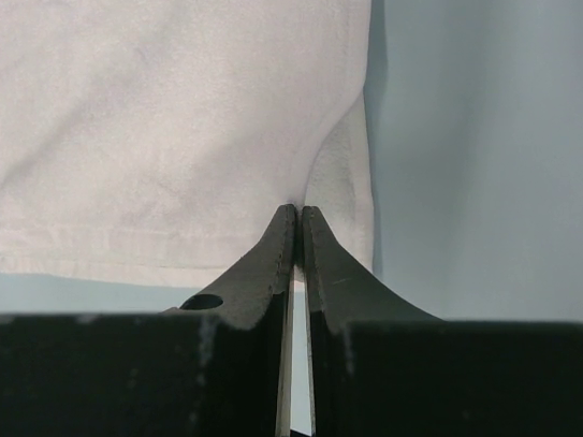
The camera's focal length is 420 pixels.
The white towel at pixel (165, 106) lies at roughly 23.2 centimeters from the camera.
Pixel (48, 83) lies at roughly 26.2 centimeters from the camera.
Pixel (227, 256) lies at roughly 24.1 centimeters from the camera.
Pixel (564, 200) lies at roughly 16.7 centimeters from the camera.
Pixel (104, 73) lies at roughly 23.9 centimeters from the camera.
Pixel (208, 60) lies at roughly 21.2 centimeters from the camera.
